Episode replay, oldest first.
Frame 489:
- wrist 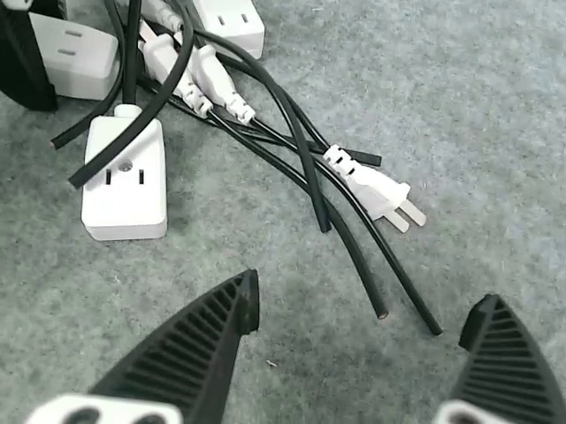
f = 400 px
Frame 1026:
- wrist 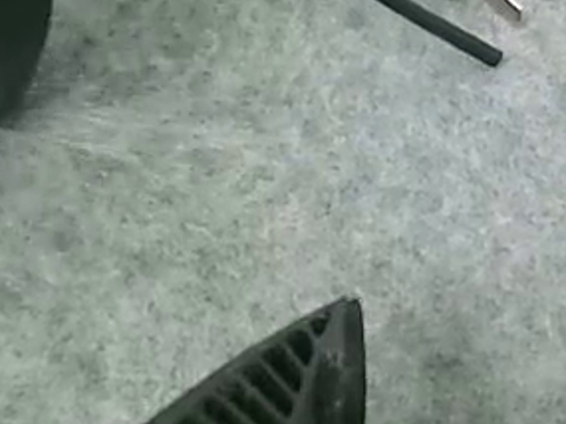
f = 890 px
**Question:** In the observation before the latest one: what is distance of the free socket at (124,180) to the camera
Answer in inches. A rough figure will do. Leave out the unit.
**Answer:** 6

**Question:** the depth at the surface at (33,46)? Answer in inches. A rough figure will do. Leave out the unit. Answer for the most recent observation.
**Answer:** 6

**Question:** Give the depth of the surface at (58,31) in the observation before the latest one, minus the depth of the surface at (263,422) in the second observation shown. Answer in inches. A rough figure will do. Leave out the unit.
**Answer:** 3

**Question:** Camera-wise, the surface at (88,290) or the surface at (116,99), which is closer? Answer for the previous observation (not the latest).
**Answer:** surface at (88,290)

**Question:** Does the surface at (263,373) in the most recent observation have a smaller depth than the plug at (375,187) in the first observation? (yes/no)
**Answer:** yes

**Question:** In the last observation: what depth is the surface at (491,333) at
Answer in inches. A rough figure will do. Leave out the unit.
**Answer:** 7

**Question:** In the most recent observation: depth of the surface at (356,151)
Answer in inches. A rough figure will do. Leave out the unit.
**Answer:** 7

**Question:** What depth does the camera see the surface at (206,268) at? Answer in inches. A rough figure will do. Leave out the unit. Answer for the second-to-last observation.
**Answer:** 7

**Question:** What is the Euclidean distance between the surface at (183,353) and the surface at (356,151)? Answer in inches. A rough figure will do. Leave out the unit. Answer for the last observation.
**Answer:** 2

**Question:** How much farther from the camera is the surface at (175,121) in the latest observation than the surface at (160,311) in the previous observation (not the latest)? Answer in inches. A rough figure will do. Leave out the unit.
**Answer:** 1

